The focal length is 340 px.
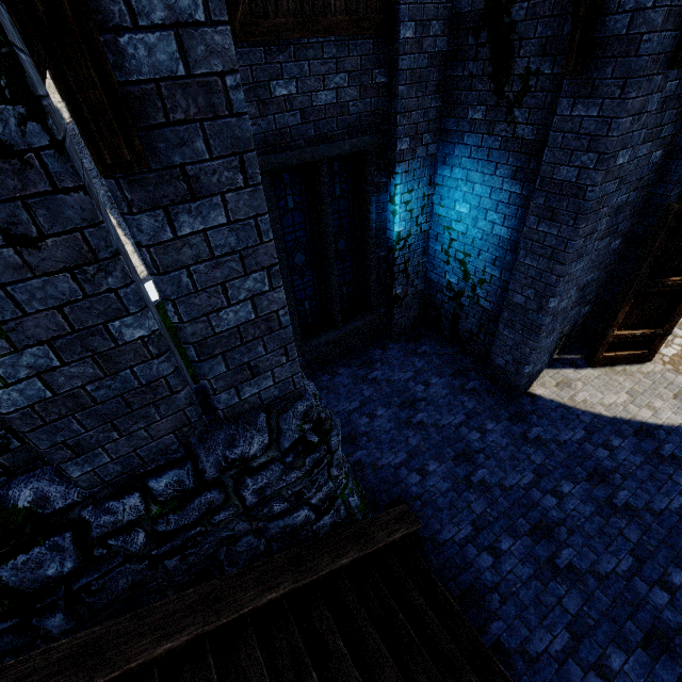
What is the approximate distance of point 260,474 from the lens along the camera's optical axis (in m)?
3.24

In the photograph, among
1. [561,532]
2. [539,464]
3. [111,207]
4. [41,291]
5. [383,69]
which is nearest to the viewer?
[41,291]

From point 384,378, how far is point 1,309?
664cm

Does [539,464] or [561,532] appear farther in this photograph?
[539,464]

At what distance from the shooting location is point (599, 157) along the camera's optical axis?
4262 mm

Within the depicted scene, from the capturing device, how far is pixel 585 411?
6668mm

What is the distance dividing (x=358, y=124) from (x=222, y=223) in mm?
4669

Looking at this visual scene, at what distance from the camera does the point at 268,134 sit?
5.03 m

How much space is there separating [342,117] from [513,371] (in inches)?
219

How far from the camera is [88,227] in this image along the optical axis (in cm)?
180

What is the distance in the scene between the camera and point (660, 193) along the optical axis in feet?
19.8

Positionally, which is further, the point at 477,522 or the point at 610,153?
the point at 477,522

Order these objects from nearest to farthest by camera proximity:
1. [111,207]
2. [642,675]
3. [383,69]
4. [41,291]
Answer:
[41,291] < [642,675] < [383,69] < [111,207]

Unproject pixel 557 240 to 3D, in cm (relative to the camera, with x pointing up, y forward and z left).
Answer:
(150, 508, -323)

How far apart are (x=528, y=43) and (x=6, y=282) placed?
6.42 metres

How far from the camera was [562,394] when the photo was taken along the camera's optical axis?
703cm

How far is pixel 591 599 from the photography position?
14.6 ft

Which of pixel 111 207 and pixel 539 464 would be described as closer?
pixel 539 464

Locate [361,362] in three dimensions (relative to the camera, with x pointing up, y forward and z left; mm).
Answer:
(-525, 8195, -499)

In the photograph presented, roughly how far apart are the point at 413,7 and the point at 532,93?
2.12m

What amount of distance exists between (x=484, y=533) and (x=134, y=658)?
14.9 ft

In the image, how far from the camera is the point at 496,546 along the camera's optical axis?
4.99 metres

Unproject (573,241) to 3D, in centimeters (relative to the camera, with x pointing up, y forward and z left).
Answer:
(143, 490, -334)
